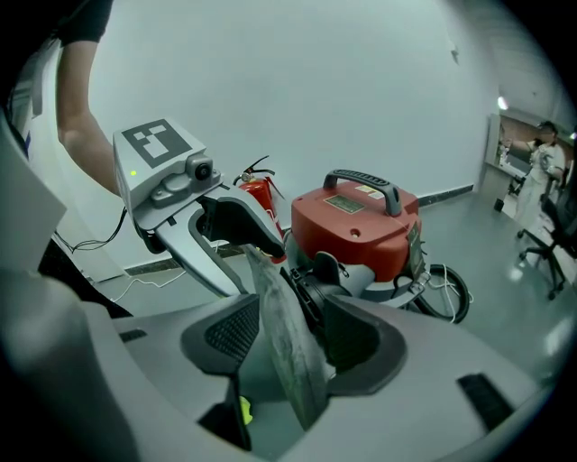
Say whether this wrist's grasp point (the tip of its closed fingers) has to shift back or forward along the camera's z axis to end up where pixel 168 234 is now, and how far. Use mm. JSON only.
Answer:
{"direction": "back", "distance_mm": 19}

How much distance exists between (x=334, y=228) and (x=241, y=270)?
66.4 cm

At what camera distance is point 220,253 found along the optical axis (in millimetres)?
765

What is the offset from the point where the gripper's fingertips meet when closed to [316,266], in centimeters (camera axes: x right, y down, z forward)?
(4.0, -0.9, 4.7)

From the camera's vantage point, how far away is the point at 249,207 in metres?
0.15

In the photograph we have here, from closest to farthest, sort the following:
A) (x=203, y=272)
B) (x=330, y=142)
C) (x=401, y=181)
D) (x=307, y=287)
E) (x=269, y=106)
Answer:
(x=203, y=272)
(x=307, y=287)
(x=269, y=106)
(x=330, y=142)
(x=401, y=181)

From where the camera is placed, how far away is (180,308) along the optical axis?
51.9 centimetres

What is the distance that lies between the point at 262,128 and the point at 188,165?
490 mm

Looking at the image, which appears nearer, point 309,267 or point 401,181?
point 309,267

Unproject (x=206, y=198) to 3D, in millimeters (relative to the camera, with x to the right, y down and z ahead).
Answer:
(-88, -32, 130)

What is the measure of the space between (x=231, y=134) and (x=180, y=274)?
82.4 centimetres

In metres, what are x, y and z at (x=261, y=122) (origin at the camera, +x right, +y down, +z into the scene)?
(-0.106, -0.420, 0.445)

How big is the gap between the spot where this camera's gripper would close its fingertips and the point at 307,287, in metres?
0.06

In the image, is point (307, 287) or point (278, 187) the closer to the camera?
point (307, 287)

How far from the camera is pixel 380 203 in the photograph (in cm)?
19.0

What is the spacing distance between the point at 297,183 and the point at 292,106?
1.084ft

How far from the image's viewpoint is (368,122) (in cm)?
47.6

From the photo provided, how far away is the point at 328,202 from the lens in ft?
0.70

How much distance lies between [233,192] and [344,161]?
60.7cm

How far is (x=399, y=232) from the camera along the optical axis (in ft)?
0.48

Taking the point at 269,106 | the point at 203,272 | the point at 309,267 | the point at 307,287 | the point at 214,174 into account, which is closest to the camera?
the point at 203,272

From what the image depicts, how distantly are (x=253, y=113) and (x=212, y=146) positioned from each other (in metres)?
0.21

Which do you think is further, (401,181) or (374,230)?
(401,181)

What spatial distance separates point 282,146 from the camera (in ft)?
1.67

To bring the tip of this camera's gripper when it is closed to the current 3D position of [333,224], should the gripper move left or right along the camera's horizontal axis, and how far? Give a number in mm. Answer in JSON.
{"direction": "right", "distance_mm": 63}

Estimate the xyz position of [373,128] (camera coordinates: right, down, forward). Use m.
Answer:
(0.404, -0.480, 0.493)

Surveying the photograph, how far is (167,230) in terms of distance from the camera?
89 millimetres
